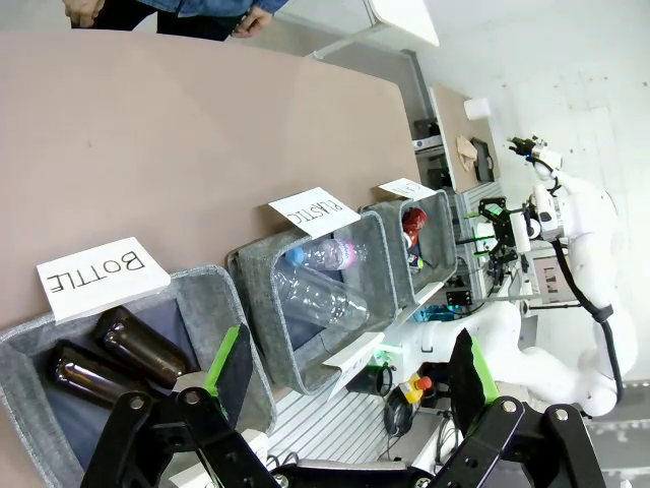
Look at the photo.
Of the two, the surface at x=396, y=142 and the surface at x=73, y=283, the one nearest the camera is the surface at x=73, y=283.
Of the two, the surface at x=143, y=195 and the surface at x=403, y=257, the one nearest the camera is the surface at x=143, y=195.
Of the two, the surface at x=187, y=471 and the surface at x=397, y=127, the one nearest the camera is the surface at x=187, y=471.
